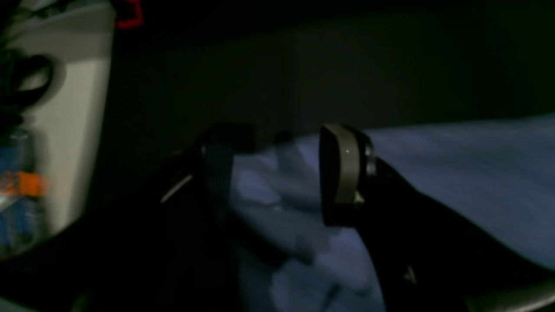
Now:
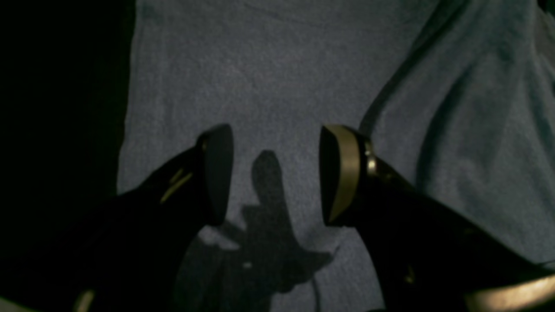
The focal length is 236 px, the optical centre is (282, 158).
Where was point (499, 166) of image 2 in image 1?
out of view
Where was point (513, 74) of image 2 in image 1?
out of view
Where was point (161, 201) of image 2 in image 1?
on the gripper
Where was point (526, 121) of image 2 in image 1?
out of view
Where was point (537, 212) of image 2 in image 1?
out of view
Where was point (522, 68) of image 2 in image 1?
out of view
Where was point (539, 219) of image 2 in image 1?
out of view
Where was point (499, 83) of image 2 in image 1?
out of view
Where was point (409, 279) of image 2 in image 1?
on the gripper
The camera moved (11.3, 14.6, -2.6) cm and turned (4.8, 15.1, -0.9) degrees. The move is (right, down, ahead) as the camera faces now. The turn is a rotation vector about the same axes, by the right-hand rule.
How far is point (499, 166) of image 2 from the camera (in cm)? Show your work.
Same point in image 1: out of view, so can't triangulate
Estimated depth ≈ 20.7 cm
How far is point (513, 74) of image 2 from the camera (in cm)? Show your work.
Same point in image 1: out of view, so can't triangulate
Estimated depth ≈ 24.9 cm
